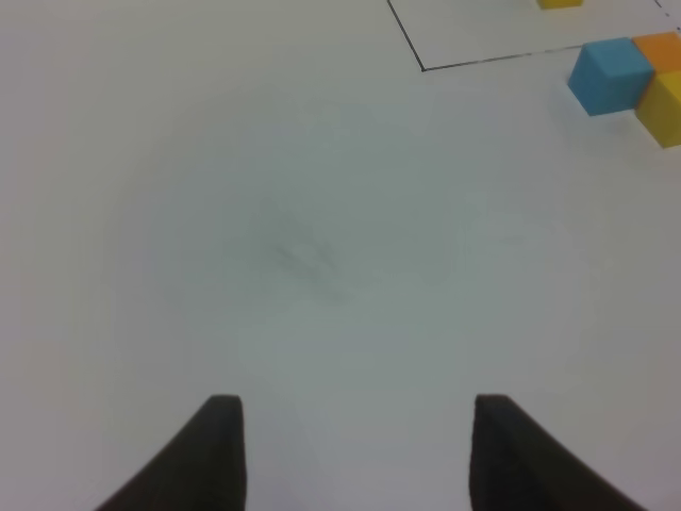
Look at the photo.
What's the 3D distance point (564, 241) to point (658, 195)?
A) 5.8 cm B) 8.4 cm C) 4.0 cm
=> B
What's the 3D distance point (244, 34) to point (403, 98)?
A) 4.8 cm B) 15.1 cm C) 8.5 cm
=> B
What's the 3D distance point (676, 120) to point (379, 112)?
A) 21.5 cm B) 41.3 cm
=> A
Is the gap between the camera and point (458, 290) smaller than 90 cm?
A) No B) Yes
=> B
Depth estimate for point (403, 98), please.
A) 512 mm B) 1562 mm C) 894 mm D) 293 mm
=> A
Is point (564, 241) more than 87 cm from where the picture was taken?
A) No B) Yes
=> A
